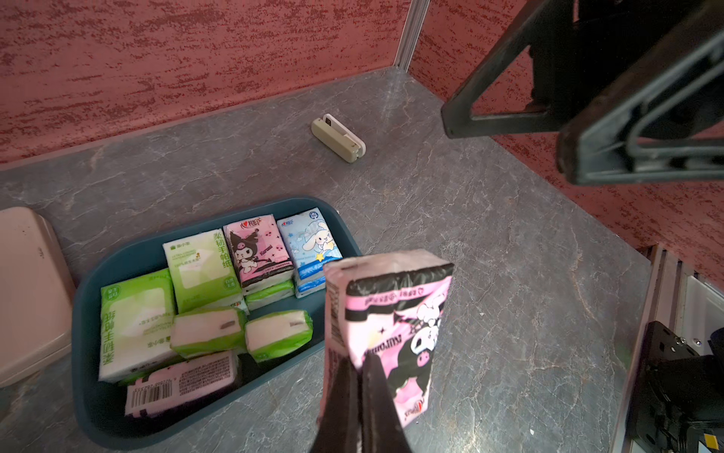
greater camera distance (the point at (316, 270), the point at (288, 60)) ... the point at (288, 60)
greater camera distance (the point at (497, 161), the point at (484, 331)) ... the point at (497, 161)
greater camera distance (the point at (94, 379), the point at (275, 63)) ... the point at (275, 63)
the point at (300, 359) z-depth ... 8.6 inches
